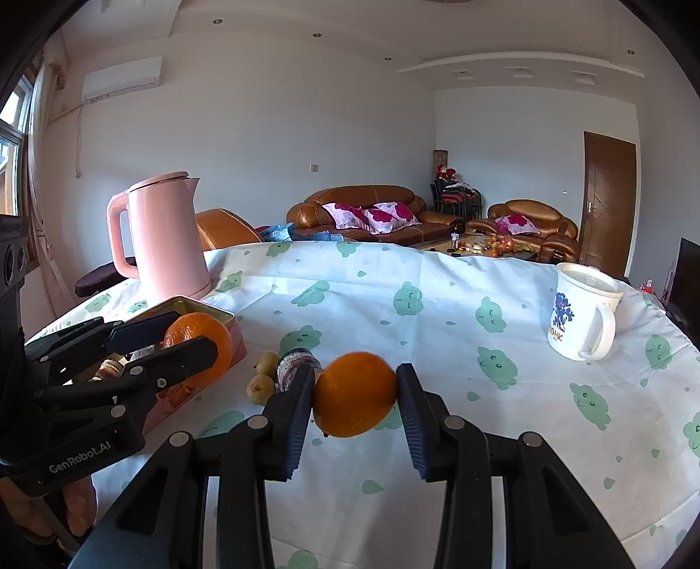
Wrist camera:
point <259, 203> camera depth:
248.8 cm
camera-to-point <136, 420> distance:
7.2 cm
depth to point <431, 83>:
324.8 cm
which nearer point <319, 100> vs point <392, 469>:
point <392, 469>
depth to point <258, 303>:
39.6 cm
point <262, 369> camera range:
23.4 cm
Euclidean point <258, 303>–point <319, 100>:
313.7 cm
point <262, 369> to point <136, 420> dist:
16.2 cm
